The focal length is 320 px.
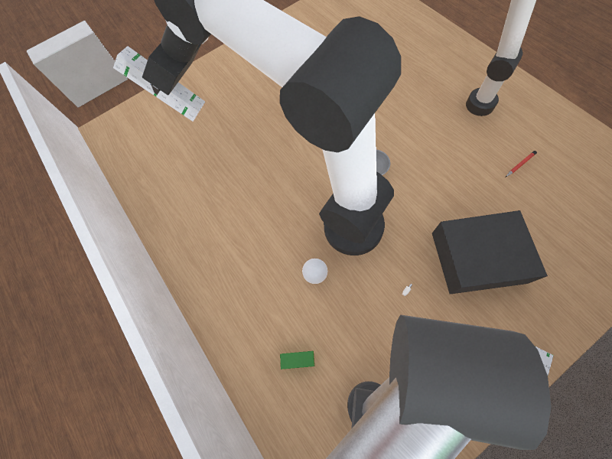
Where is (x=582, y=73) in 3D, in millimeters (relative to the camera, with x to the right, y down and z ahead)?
(1593, -897, 1843)

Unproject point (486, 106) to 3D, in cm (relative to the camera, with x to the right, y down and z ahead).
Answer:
(47.1, -32.0, 83.4)

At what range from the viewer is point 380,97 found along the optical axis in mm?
388

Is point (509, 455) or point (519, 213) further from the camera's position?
point (509, 455)

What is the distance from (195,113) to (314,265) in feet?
1.509

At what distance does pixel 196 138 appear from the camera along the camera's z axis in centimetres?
91.8

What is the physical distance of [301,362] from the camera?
0.652m

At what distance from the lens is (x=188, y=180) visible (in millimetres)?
867

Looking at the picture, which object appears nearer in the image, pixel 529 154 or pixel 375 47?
pixel 375 47

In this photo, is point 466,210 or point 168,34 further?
point 466,210

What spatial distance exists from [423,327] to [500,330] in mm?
51

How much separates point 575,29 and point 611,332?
1.924 meters

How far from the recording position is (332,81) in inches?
13.50

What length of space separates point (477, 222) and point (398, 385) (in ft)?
1.889

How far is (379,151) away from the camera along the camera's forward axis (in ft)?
2.725

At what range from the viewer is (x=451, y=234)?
0.676m

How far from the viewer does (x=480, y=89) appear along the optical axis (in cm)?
82.6
